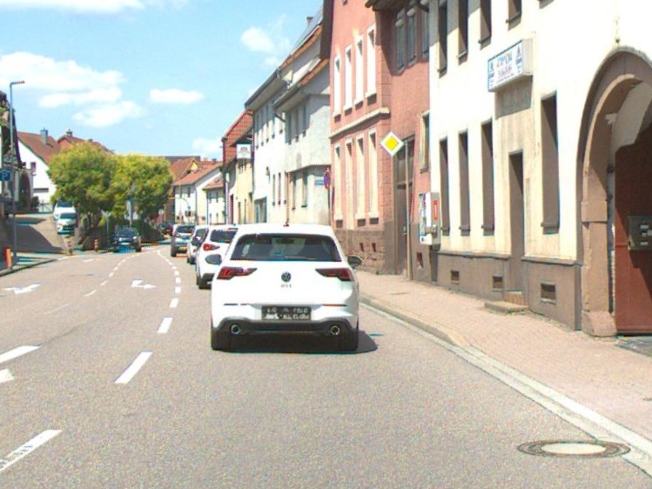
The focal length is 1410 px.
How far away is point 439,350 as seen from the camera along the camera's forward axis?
54.8 feet

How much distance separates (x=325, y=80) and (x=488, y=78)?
27.3 metres

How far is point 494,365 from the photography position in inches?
585

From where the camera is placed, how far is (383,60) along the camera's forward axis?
36763 millimetres

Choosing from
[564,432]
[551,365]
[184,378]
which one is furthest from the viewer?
[551,365]

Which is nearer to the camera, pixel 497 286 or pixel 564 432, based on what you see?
pixel 564 432

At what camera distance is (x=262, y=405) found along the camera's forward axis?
1154 cm

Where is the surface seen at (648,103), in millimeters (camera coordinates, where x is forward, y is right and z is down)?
(17076, 3969, -1655)

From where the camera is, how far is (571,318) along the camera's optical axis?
18225 mm

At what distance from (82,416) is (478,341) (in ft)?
24.6

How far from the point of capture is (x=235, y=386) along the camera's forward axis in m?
12.9

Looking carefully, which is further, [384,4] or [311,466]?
[384,4]

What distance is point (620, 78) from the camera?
16.2m

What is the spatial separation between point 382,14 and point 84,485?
29.6 metres

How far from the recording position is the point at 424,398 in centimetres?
1202

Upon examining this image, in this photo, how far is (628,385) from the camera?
12.5m

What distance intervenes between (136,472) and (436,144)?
2089 centimetres

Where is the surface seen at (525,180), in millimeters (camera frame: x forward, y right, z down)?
(21735, 3104, -947)

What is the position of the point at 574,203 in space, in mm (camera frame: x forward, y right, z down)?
(18222, 3259, -519)

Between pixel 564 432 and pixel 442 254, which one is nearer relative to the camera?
pixel 564 432

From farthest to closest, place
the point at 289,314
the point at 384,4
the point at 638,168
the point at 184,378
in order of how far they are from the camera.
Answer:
the point at 384,4 → the point at 638,168 → the point at 289,314 → the point at 184,378

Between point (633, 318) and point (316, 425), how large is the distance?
8111mm

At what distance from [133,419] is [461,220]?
16136 millimetres
